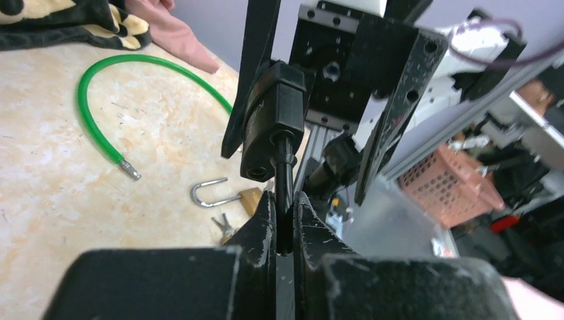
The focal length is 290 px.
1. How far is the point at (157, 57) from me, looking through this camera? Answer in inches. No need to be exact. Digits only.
24
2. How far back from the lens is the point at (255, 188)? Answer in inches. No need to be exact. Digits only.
20
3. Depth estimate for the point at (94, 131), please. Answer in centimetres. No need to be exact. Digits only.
39
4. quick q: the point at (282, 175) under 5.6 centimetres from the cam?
No
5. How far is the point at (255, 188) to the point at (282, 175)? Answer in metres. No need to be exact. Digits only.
0.38
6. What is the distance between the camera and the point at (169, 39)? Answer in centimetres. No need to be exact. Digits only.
64
